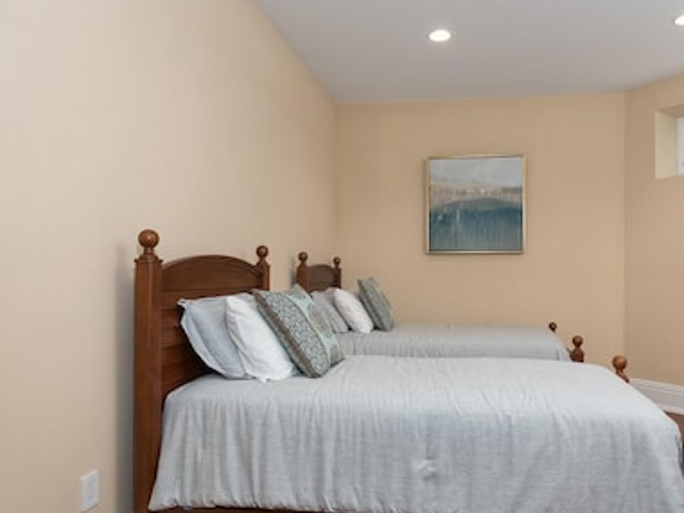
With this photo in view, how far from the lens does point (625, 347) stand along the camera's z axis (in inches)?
150

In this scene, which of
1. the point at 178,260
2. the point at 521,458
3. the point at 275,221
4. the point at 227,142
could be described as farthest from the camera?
the point at 275,221

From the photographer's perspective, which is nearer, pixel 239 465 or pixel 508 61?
pixel 239 465

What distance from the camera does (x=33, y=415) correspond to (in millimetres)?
1467

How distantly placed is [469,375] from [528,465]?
18.7 inches

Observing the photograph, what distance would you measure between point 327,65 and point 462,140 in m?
1.39

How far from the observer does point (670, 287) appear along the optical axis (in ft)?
11.6

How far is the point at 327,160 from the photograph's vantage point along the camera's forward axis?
13.9 ft

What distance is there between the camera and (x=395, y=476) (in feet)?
4.95

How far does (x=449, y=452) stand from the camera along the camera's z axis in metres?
1.47

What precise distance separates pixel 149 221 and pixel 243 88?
1107mm

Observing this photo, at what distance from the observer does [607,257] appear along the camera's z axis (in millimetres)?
3917

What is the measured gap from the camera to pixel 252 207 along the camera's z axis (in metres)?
2.77

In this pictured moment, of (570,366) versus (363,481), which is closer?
(363,481)

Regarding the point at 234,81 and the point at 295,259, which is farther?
the point at 295,259

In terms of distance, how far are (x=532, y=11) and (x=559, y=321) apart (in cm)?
254

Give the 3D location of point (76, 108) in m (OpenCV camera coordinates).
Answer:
(-0.82, -0.46, 1.63)

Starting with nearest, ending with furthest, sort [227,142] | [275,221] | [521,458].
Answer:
[521,458]
[227,142]
[275,221]

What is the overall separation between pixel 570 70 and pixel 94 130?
3358mm

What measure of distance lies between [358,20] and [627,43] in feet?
6.09

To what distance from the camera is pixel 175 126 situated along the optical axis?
210 centimetres

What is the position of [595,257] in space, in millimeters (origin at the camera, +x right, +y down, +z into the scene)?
(2265, 11, 3943)

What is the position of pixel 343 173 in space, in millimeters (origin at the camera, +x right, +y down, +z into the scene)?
(48, -782, 4532)
